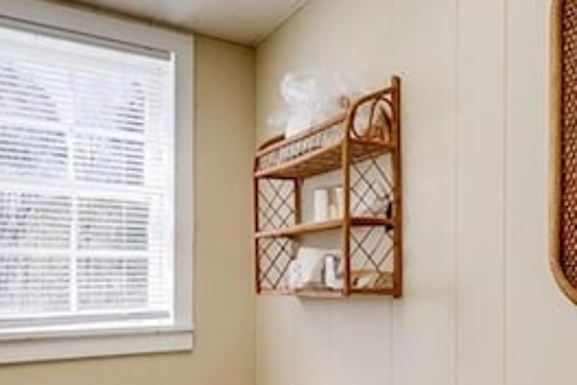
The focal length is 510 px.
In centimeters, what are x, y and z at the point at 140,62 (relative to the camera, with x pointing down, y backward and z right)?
(-42, -175, -51)

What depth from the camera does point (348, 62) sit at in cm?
155

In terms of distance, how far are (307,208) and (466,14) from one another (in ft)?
2.18

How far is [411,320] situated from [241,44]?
1.20 m

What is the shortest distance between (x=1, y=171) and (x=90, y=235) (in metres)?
0.32

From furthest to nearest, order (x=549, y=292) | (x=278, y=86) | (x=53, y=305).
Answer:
(x=278, y=86) → (x=53, y=305) → (x=549, y=292)

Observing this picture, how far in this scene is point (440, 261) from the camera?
3.97 ft

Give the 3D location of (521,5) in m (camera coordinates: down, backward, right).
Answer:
(-0.33, -1.13, 0.42)

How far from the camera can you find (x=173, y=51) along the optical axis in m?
1.79

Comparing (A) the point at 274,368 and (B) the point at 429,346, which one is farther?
(A) the point at 274,368

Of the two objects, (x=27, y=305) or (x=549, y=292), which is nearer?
(x=549, y=292)

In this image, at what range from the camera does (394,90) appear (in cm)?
136

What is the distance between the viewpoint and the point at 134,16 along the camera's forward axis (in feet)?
5.64

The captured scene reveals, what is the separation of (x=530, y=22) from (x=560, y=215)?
1.22 ft

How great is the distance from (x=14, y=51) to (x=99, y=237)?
0.61m

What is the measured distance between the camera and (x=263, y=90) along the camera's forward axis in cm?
193

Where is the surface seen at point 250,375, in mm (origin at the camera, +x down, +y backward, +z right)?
(669, -1789, -149)

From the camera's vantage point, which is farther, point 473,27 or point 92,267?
point 92,267

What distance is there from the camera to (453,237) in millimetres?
1190

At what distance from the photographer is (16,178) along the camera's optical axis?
144 cm

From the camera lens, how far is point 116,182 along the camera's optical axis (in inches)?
64.5

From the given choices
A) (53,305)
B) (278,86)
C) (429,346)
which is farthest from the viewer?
(278,86)

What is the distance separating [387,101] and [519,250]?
497 millimetres
